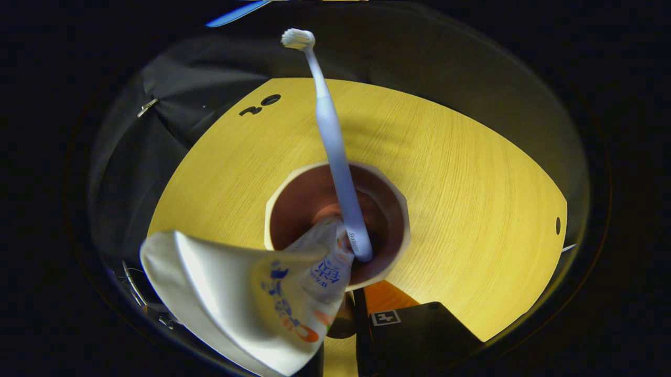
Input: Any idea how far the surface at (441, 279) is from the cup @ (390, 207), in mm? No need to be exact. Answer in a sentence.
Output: The straight-line distance between the surface at (441, 279) and the cup @ (390, 207) is 167 mm.
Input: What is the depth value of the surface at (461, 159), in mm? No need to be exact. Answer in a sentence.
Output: The picture puts the surface at (461, 159) at a depth of 218 mm.
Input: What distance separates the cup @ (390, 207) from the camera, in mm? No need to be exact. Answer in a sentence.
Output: The picture puts the cup @ (390, 207) at a depth of 91 mm.
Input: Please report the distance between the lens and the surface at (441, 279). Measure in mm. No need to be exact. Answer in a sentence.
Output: From where the picture was taken, the surface at (441, 279) is about 157 mm away.
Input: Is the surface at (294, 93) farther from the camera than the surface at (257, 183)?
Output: Yes.
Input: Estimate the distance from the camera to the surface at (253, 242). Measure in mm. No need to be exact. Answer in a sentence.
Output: Looking through the camera, the surface at (253, 242) is about 206 mm away.
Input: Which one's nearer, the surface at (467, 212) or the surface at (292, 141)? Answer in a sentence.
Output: From the camera's viewpoint, the closer of the surface at (467, 212) and the surface at (292, 141) is the surface at (467, 212).
